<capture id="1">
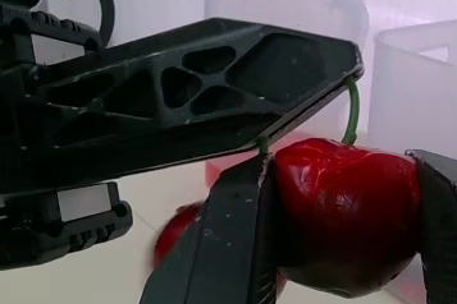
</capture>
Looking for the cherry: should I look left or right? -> Right.
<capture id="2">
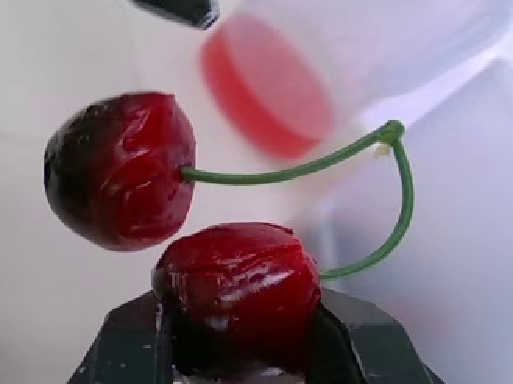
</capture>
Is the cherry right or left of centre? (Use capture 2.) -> Left.
